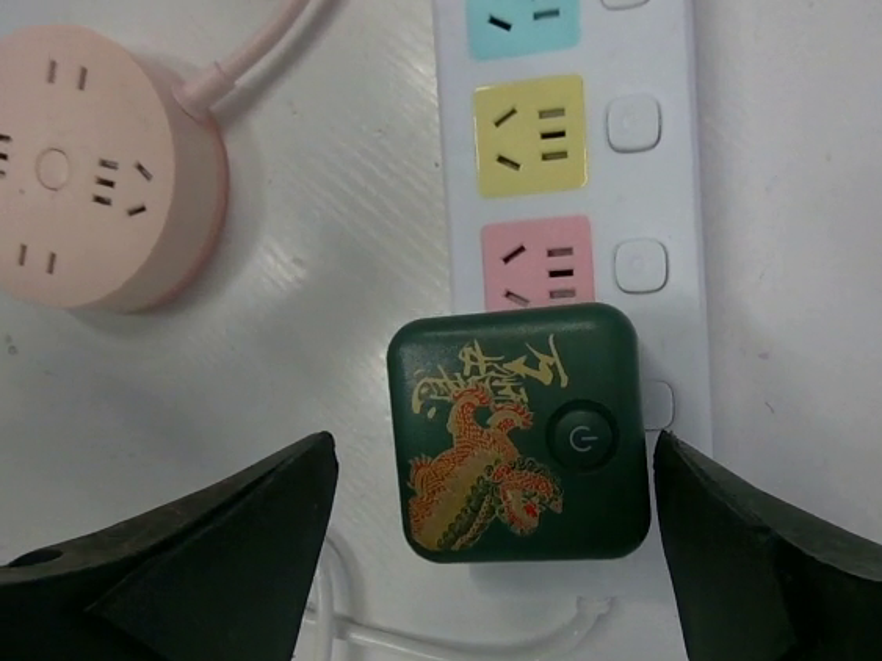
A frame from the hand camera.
Operator: Which item is farther from the fingertips of the robot's gripper, the plug or the round pink socket?
Robot: round pink socket
Operator: left or right: which way does the white power strip go to reach the plug?
Robot: left
Operator: Looking at the frame, which way is the white power strip from the plug, up or down?
Robot: up
Operator: Would a 10 cm forward shift leave the gripper's fingertips beyond the white power strip? Answer yes or no.
Robot: yes
